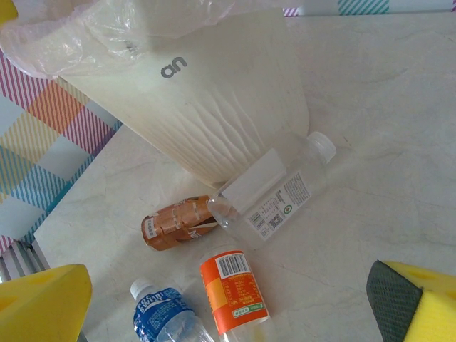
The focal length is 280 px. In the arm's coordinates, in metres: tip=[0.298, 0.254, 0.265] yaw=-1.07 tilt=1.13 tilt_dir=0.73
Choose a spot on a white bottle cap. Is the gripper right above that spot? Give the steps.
White bottle cap: pixel (317, 138)
Where the gripper would land: (336, 339)
Error right in the picture ≈ 0.031 m, after correcting for the viewing angle (in raw pixels, the point is left of the landing spot)
Error up in the picture ≈ 0.204 m
Picture right, in the arm's axes = (cos(yaw), sin(yaw)) = (cos(-1.07), sin(-1.07)) = (0.480, -0.877)
Picture up, in the arm's axes = (-sin(yaw), cos(yaw)) = (0.877, 0.480)
Move = error right × picture right + error up × picture up = 0.031 × (0.480, -0.877) + 0.204 × (0.877, 0.480) = (0.194, 0.071) m
Target = tip + move = (0.298, 0.254) + (0.194, 0.071) = (0.492, 0.325) m
Distance to move = √(0.194² + 0.071²) = 0.207 m
Lined up (within 0.02 m)? 0.207 ≥ 0.02, so no
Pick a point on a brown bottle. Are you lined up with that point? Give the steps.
Brown bottle: pixel (181, 222)
Where the gripper would land: (336, 339)
Error right in the picture ≈ -0.164 m
Error up in the picture ≈ 0.139 m
Picture right, in the arm's axes = (cos(yaw), sin(yaw)) = (cos(-1.07), sin(-1.07)) = (0.480, -0.877)
Picture up, in the arm's axes = (-sin(yaw), cos(yaw)) = (0.877, 0.480)
Move = error right × picture right + error up × picture up = -0.164 × (0.480, -0.877) + 0.139 × (0.877, 0.480) = (0.043, 0.211) m
Target = tip + move = (0.298, 0.254) + (0.043, 0.211) = (0.341, 0.465) m
Distance to move = √(0.043² + 0.211²) = 0.215 m
Lined up (within 0.02 m)? 0.215 ≥ 0.02, so no
